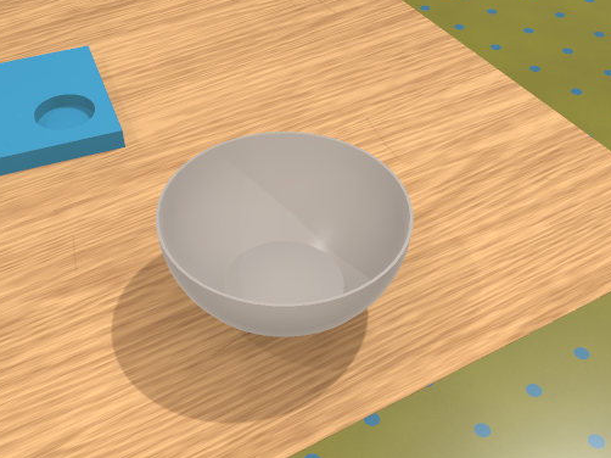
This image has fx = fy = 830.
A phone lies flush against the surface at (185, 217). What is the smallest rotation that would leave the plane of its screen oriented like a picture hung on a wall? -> 25 degrees.
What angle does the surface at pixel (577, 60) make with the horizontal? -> 0 degrees.
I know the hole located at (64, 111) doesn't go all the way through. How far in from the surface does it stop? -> 6 millimeters.
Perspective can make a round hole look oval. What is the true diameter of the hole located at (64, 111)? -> 27 millimeters.
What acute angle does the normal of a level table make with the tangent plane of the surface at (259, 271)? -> 90 degrees.
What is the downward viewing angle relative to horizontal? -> 43 degrees.
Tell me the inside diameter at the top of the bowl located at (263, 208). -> 83 millimeters.
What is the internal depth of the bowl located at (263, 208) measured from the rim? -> 36 millimeters.
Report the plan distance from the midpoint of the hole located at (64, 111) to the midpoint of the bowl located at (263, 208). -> 136 millimeters.
